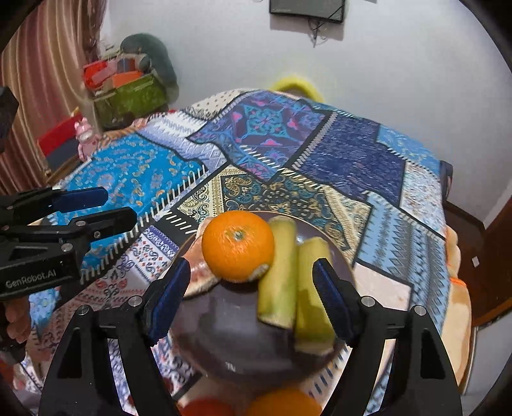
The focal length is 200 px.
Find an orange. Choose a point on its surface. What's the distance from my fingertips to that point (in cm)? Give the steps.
Where the fingertips would meet: pixel (251, 266), depth ≈ 12.9 cm
Orange: pixel (237, 247), depth ≈ 15.0 cm
Forward = object depth − fingertip depth = 15.0 − 12.9 = 2.1 cm
Right of the fingertips ≈ -1.1 cm
Down from the fingertips ≈ -0.9 cm
Total distance = √(forward² + right² + down²) = √(2.1² + (-1.1)² + (-0.9)²) = 2.5 cm
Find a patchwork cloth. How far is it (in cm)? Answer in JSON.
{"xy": [322, 165], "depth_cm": 33.0}
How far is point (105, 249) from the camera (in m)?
0.21
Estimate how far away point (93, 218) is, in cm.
9.6
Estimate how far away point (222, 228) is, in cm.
15.8
